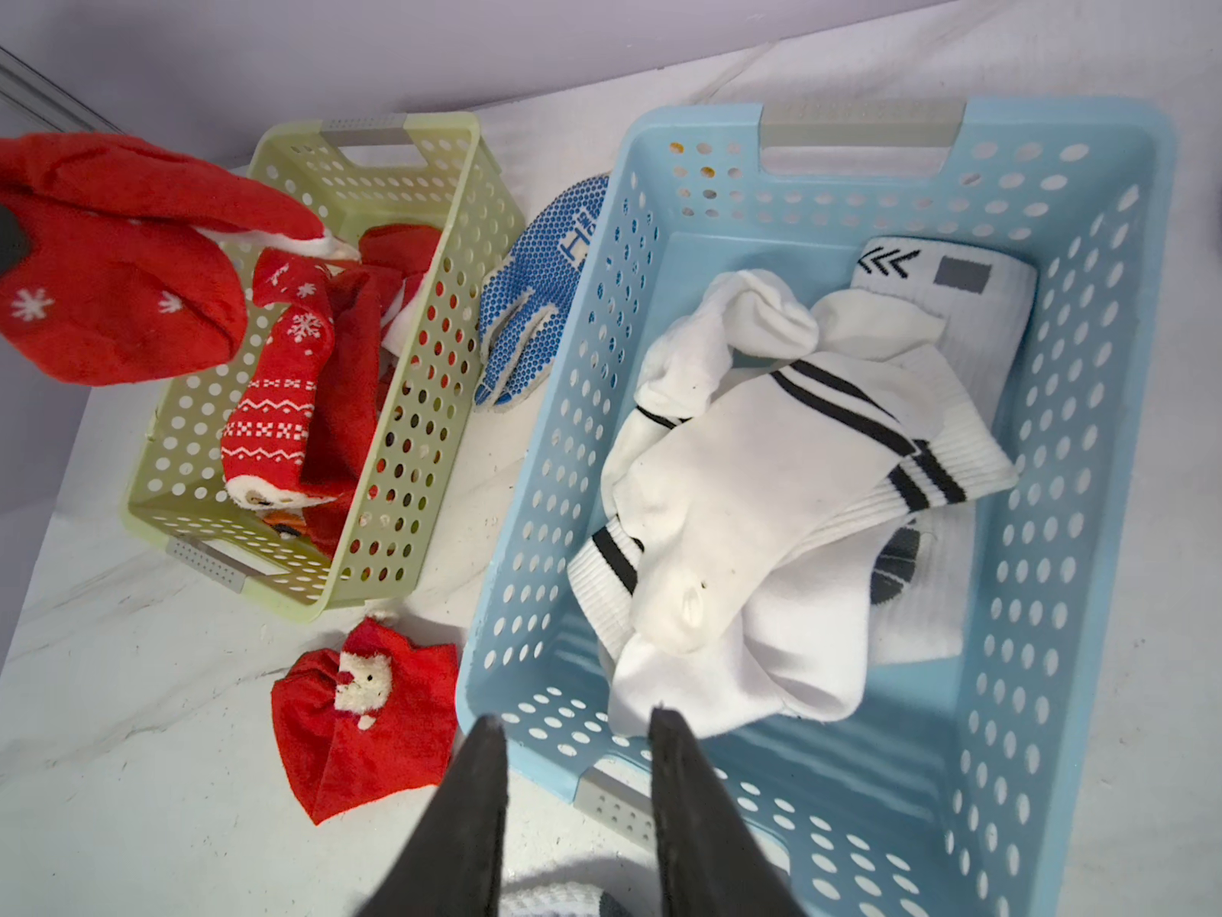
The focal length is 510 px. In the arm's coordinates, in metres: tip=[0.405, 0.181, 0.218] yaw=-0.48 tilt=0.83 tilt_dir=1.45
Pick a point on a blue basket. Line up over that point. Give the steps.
Blue basket: pixel (915, 804)
Where the gripper would land: (691, 674)
Offset right in the picture ≈ 0.086 m
Offset up in the picture ≈ -0.052 m
Picture right, in the arm's axes = (cos(yaw), sin(yaw)) = (cos(-0.48), sin(-0.48)) = (0.887, -0.462)
Picture up, in the arm's axes = (-sin(yaw), cos(yaw)) = (0.462, 0.887)
Move = offset right * picture right + offset up * picture up = 0.086 * (0.887, -0.462) + (-0.052) * (0.462, 0.887) = (0.052, -0.086) m
New position = tip + move = (0.405, 0.181) + (0.052, -0.086) = (0.457, 0.095) m
Distance to move = sqrt(0.052^2 + (-0.086)^2) = 0.100 m
Lined up before the move (within 0.02 m)? 0.100 >= 0.02, so no
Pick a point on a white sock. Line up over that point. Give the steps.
White sock: pixel (722, 498)
Where the gripper would land: (691, 674)
Offset right in the picture ≈ 0.019 m
Offset up in the picture ≈ 0.067 m
Picture right, in the arm's axes = (cos(yaw), sin(yaw)) = (cos(-0.48), sin(-0.48)) = (0.887, -0.462)
Picture up, in the arm's axes = (-sin(yaw), cos(yaw)) = (0.462, 0.887)
Move = offset right * picture right + offset up * picture up = 0.019 * (0.887, -0.462) + 0.067 * (0.462, 0.887) = (0.048, 0.051) m
New position = tip + move = (0.405, 0.181) + (0.048, 0.051) = (0.453, 0.232) m
Distance to move = sqrt(0.048^2 + 0.051^2) = 0.070 m
Lined up before the move (within 0.02 m)? 0.070 >= 0.02, so no
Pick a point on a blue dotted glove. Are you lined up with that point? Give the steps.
Blue dotted glove: pixel (533, 284)
Where the gripper would land: (691, 674)
Offset right in the picture ≈ -0.101 m
Offset up in the picture ≈ 0.229 m
Picture right, in the arm's axes = (cos(yaw), sin(yaw)) = (cos(-0.48), sin(-0.48)) = (0.887, -0.462)
Picture up, in the arm's axes = (-sin(yaw), cos(yaw)) = (0.462, 0.887)
Move = offset right * picture right + offset up * picture up = -0.101 * (0.887, -0.462) + 0.229 * (0.462, 0.887) = (0.016, 0.250) m
New position = tip + move = (0.405, 0.181) + (0.016, 0.250) = (0.421, 0.431) m
Distance to move = sqrt(0.016^2 + 0.250^2) = 0.251 m
Lined up (within 0.02 m)? 0.251 >= 0.02, so no
